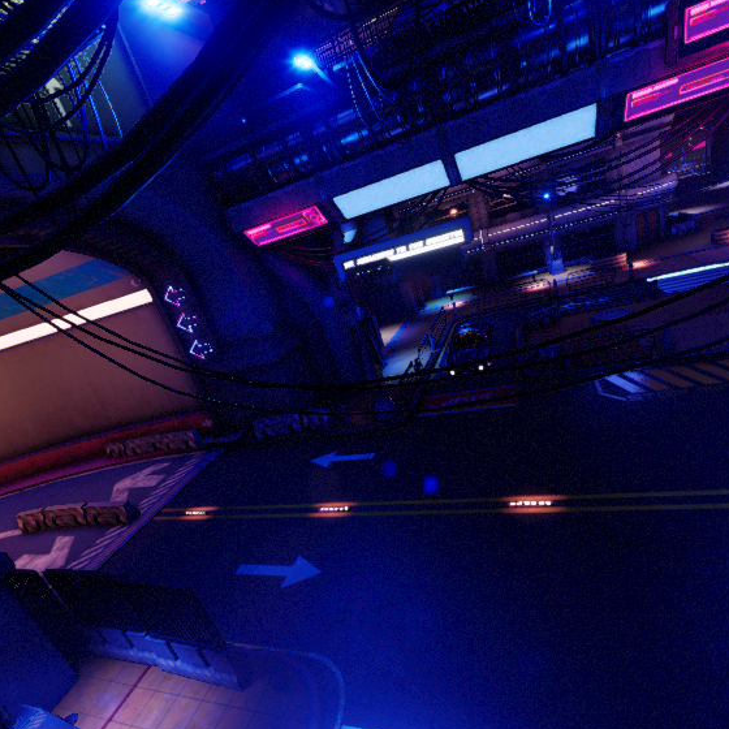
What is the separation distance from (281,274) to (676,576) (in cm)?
1852

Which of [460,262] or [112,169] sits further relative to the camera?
[460,262]

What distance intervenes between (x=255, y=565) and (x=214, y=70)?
1259 centimetres

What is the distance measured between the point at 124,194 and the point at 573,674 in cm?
977

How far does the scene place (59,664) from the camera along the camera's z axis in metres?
9.92

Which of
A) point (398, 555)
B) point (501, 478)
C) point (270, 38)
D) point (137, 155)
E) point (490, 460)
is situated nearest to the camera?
point (270, 38)

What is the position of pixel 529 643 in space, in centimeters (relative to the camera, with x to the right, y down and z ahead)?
(323, 548, 788)

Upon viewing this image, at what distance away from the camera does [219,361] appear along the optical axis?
2093 centimetres

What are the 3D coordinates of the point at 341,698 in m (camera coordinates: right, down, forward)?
(-0.45, 6.64, 8.02)

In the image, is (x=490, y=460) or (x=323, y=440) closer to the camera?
(x=490, y=460)

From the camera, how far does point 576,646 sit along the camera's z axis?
24.9 feet

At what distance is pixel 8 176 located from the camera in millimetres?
9556

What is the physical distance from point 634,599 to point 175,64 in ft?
77.6

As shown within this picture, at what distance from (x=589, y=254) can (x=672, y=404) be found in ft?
76.7

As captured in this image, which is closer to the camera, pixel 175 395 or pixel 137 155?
pixel 137 155

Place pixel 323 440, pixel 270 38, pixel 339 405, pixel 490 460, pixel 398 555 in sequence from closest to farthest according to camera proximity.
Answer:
pixel 270 38 < pixel 398 555 < pixel 490 460 < pixel 323 440 < pixel 339 405

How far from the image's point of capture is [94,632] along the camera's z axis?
34.0ft

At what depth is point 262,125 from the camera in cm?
1642

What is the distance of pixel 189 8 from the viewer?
61.3 ft

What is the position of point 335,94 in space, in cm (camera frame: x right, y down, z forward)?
(-103, -963, 1532)

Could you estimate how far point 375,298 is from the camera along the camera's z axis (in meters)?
35.1

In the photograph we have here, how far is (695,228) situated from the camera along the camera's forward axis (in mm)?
32404

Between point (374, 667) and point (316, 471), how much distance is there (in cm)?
852
